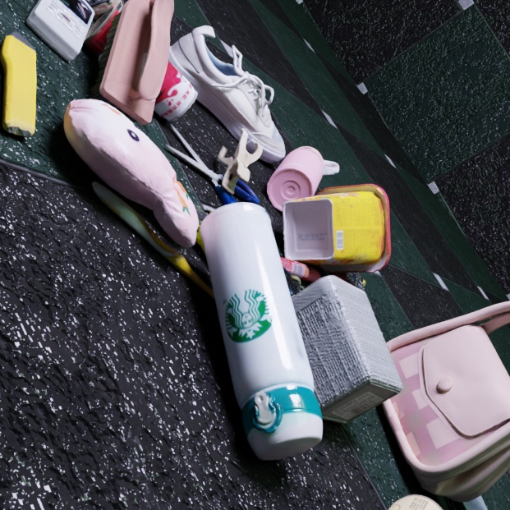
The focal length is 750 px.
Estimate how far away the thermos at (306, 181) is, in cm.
111.9
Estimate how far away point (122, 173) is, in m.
0.643
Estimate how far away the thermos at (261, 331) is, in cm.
63.3
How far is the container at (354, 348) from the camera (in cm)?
74.5
